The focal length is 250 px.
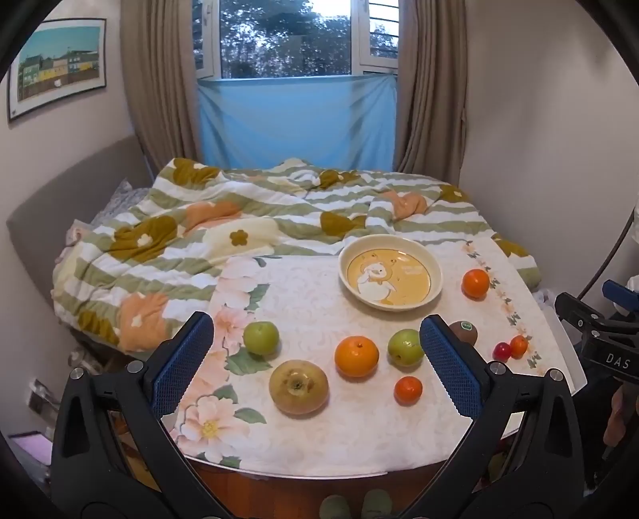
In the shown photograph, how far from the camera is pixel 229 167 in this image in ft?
5.25

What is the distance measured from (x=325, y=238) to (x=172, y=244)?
612 millimetres

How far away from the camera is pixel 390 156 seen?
161.1cm

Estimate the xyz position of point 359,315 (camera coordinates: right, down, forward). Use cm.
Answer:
(6.8, 11.8, 38.9)

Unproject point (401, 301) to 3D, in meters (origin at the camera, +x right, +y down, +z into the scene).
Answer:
(0.144, 0.098, 0.403)

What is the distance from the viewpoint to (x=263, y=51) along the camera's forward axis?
1.18 metres

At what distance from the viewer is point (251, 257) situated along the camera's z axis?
51.7cm

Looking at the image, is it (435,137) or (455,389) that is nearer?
(455,389)

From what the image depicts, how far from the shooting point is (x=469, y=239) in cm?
84.6

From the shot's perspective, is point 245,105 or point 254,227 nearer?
point 254,227

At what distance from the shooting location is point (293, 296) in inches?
16.85

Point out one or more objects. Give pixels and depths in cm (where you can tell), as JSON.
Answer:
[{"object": "striped flowered quilt", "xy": [239, 216], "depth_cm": 97.3}, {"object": "table", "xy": [320, 470]}, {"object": "yellow apple", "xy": [299, 385], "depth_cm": 24.5}]

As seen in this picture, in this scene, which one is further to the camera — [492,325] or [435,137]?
[435,137]

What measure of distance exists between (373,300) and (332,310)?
0.07 meters

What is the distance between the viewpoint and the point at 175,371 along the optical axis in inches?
2.71

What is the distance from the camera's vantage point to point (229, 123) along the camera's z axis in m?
1.43

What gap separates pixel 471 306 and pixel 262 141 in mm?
1528

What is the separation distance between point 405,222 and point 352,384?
2.657 ft
